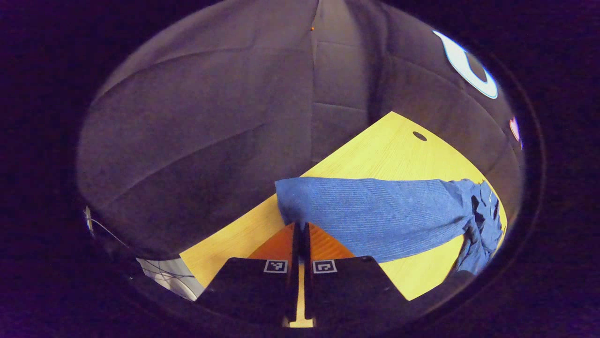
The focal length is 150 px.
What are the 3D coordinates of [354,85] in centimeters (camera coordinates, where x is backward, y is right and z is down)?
(-45.5, 20.8, -38.0)

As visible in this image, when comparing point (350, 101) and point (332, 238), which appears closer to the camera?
point (332, 238)

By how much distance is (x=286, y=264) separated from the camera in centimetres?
7.1

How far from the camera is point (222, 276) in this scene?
2.07 inches

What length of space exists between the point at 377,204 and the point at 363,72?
538mm

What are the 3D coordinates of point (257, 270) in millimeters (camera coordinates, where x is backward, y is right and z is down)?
(-63, -23, 60)

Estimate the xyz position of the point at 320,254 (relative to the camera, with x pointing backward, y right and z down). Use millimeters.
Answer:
(-86, 14, 62)

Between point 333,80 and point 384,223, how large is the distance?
569 mm

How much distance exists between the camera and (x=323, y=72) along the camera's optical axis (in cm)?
44.7

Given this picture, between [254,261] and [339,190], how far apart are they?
0.144 meters

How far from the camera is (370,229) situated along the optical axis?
152mm

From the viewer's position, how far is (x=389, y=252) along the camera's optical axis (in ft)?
0.417

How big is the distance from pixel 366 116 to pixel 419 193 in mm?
472

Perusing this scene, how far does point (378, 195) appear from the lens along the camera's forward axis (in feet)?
0.604

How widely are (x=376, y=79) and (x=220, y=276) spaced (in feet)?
2.146

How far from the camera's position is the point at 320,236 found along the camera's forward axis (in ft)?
0.368

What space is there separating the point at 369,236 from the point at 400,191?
0.097 m

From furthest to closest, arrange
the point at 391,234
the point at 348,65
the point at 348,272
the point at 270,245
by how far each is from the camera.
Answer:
1. the point at 348,65
2. the point at 391,234
3. the point at 270,245
4. the point at 348,272

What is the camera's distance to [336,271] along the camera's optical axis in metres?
0.062

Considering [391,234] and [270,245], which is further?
[391,234]

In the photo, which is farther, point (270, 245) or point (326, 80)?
point (326, 80)

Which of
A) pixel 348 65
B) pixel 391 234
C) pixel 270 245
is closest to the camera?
pixel 270 245

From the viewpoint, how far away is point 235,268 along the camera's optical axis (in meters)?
0.062
